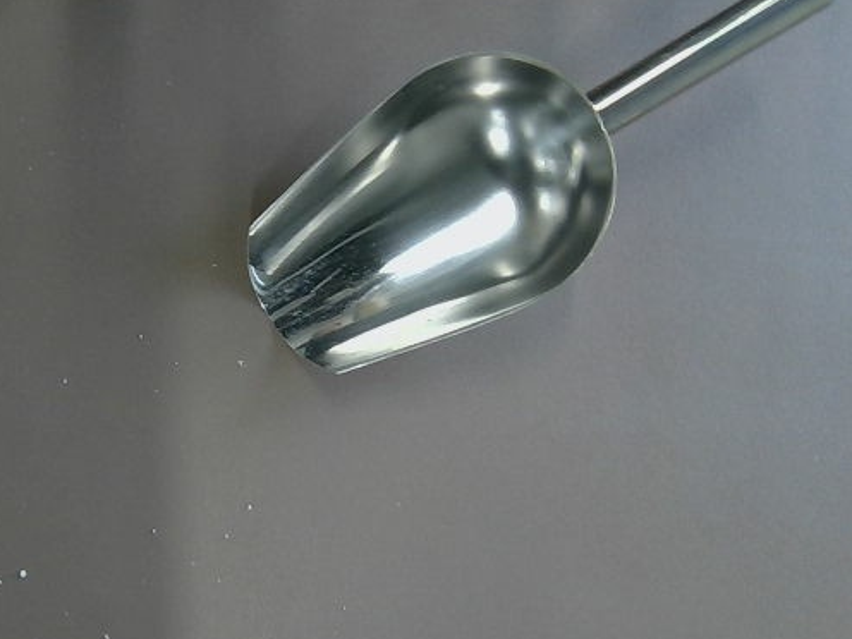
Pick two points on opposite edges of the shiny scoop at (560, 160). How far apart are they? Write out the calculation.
Actual size: about 8.1 cm
Endpoints: (473, 55), (608, 218)
Apparent size = sqrt((608 - 473)^2 + (218 - 55)^2) = 212 px
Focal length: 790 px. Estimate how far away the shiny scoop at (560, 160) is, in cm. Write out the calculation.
Depth = focal length * actual size / apparent size = 790 * 8.1 / 212 = 30.2 cm
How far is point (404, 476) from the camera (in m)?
0.35
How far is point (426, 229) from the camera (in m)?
0.32
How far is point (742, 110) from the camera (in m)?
0.34
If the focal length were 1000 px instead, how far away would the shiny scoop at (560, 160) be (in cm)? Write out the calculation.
Depth = focal length * actual size / apparent size = 1000 * 8.1 / 212 = 38.2 cm
